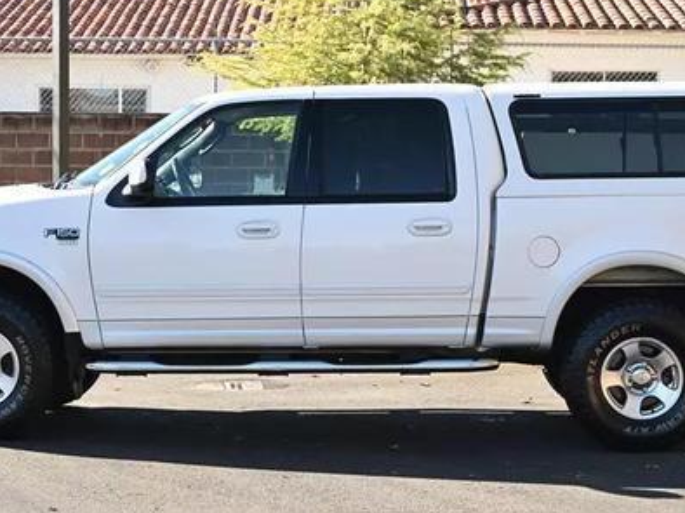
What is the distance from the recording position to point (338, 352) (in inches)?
356

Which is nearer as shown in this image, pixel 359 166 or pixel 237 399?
pixel 359 166

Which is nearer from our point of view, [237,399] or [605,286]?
[605,286]

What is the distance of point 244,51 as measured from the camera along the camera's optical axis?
20.9 m

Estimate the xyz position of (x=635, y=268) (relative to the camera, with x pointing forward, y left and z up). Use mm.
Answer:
(9002, -1710, -71)

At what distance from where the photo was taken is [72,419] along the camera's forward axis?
32.8 ft

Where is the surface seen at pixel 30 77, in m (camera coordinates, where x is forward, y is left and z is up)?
(25.48, 5.19, 2.98)

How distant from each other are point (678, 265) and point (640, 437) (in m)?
1.02

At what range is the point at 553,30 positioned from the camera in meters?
22.6

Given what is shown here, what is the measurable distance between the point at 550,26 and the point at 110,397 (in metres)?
13.2

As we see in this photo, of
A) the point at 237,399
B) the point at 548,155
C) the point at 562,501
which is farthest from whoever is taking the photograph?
the point at 237,399

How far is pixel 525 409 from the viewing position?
34.7 ft

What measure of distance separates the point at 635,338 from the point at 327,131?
2.17 metres

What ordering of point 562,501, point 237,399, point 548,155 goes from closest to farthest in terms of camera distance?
point 562,501 → point 548,155 → point 237,399

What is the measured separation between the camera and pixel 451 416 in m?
10.3

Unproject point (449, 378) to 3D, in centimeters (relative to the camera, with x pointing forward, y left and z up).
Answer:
(1215, -84, -96)

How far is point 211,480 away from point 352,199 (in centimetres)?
189

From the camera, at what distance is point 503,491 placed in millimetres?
7905

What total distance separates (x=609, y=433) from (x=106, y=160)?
3437 mm

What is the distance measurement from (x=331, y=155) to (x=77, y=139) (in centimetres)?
920

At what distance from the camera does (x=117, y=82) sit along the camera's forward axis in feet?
83.3

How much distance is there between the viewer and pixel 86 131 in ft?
58.2

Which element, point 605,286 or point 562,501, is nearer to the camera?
point 562,501
